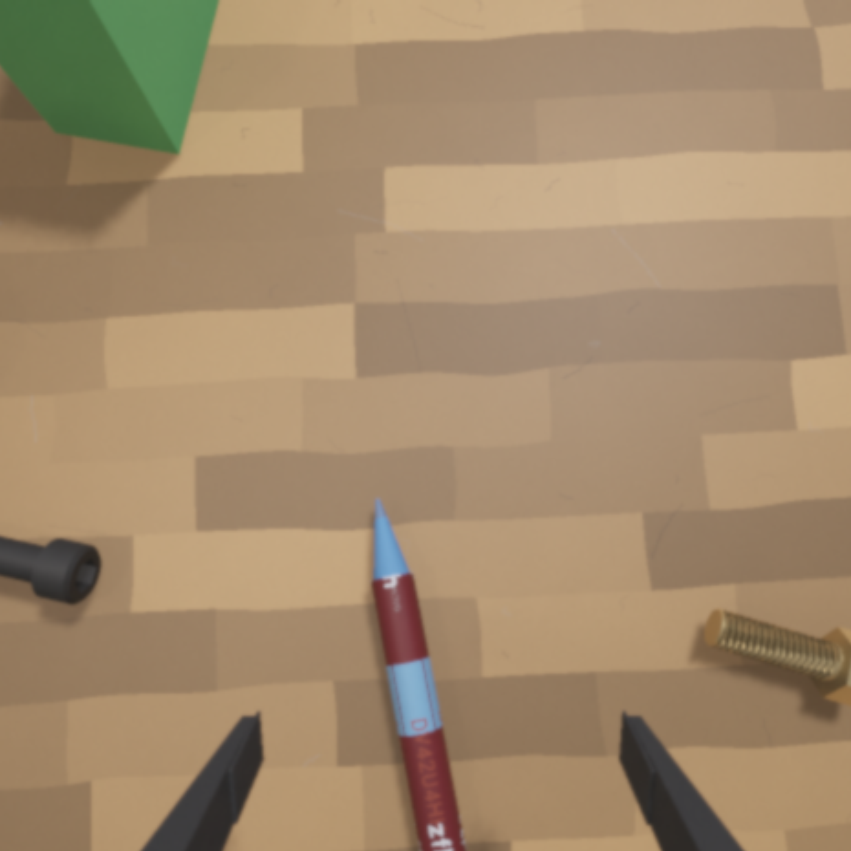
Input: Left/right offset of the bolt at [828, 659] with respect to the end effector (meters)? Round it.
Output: 0.11 meters right
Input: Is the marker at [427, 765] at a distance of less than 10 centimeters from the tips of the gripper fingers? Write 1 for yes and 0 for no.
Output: 1
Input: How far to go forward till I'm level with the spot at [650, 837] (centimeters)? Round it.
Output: 5 centimeters
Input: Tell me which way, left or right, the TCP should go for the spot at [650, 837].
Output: right
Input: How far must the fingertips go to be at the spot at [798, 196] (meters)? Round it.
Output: 0.22 meters
